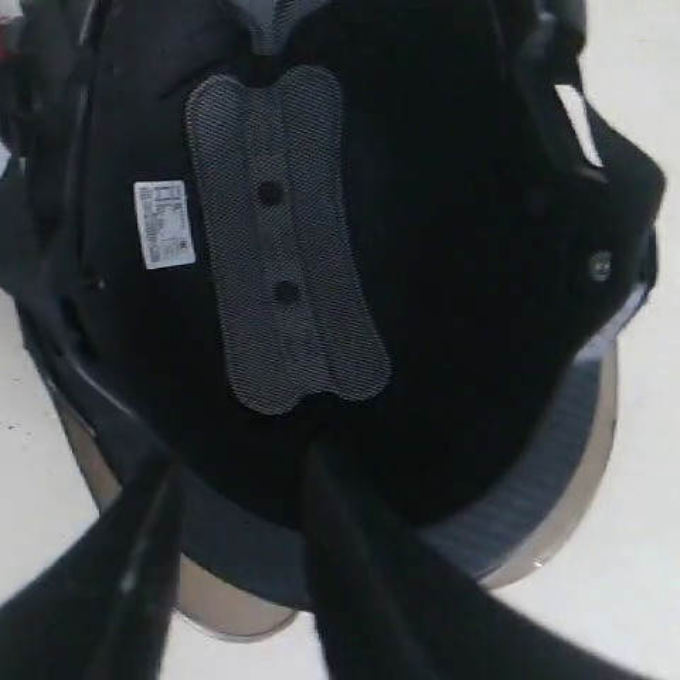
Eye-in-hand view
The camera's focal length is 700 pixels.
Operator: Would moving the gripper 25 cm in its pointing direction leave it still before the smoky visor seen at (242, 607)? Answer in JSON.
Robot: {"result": false}
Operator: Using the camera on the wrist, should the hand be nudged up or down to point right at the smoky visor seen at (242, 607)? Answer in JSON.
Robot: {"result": "down"}
